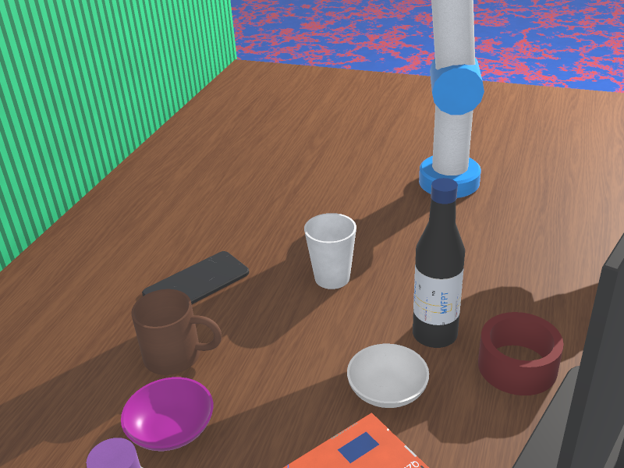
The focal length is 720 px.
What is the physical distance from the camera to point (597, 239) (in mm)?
1122

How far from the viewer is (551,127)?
1433mm

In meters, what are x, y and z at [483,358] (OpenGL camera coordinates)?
(0.210, -0.153, -0.889)

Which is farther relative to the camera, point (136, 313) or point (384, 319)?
point (384, 319)

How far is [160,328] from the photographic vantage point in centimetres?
88.4

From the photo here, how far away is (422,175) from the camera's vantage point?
49.23 inches

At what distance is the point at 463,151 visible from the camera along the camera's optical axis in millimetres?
1212

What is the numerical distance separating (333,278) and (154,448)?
36.0 cm

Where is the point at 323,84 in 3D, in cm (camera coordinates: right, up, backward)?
(2.6, 34.3, -166.1)

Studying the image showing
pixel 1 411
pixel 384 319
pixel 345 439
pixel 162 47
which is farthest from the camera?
pixel 162 47

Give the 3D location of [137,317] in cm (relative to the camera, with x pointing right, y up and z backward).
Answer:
(-22.4, -10.8, -92.8)

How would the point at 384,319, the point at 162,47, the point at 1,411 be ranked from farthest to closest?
the point at 162,47 → the point at 384,319 → the point at 1,411

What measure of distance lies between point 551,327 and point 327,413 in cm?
29.7

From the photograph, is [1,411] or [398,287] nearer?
[1,411]

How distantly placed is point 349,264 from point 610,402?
0.541 meters

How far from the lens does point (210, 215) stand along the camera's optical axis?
1.232 meters

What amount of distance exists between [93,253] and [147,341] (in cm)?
31.1

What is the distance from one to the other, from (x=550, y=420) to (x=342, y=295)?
0.339m

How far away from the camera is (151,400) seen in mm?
879

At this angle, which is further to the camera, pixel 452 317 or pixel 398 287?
pixel 398 287

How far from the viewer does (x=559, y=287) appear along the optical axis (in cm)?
103.3

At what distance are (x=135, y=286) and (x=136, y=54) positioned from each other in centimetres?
53.4

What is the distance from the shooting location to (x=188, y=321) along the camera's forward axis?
2.979ft
